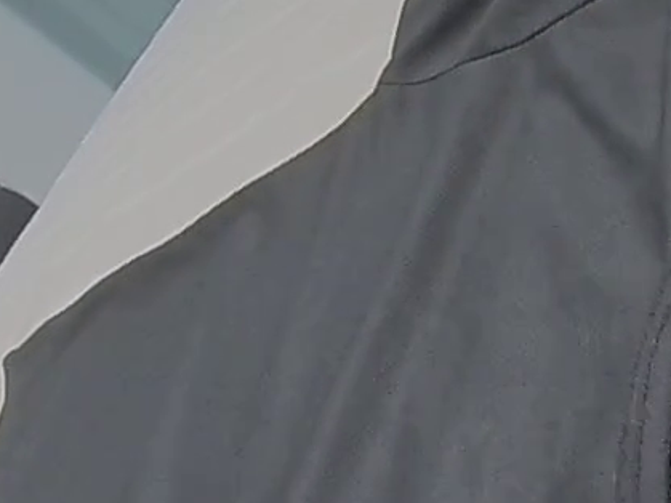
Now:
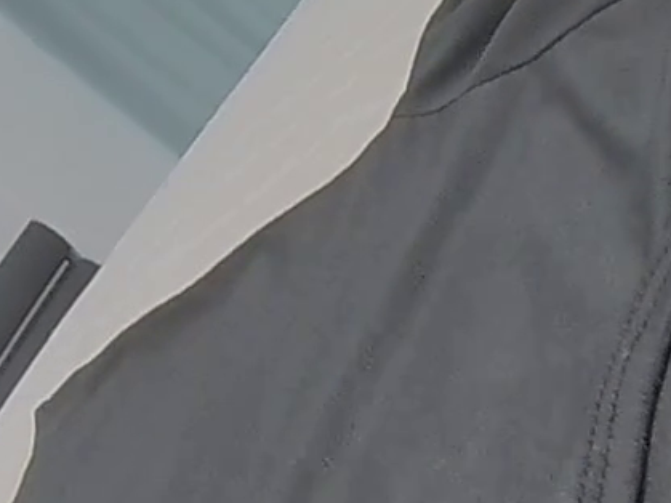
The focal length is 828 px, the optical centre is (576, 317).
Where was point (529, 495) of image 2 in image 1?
[577, 459]
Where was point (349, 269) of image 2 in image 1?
[356, 238]
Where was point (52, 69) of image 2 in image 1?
out of view
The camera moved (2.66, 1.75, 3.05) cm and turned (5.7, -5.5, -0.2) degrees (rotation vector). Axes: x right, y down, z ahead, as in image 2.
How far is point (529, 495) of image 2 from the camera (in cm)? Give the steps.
In image 1: (577, 459)
Lens distortion: small
Corrected for the turn = (577, 459) rotated by (-5.7, 5.5, 0.2) degrees = (657, 547)
Shift in x = 657 - 529 = 128 px
Pixels from centre = 657 - 576 = 81 px
Depth = (focal length · move right - pixels from centre · move ahead) / shift = (828 · 2.66 - 81 · 3.05) / 128 = (2202.48 - 247.05) / 128 = 1955.43 / 128 = 15.3 cm
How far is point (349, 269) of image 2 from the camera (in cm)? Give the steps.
In image 1: (356, 238)
Lens distortion: small
Corrected for the turn = (356, 238) rotated by (-5.7, 5.5, 0.2) degrees = (440, 321)
Shift in x = 440 - 349 = 91 px
Pixels from centre = 440 - 576 = -136 px
Depth = (focal length · move right - pixels from centre · move ahead) / shift = (828 · 2.66 - (-136) · 3.05) / 91 = (2202.48 - (-414.8)) / 91 = 2617.28 / 91 = 28.8 cm
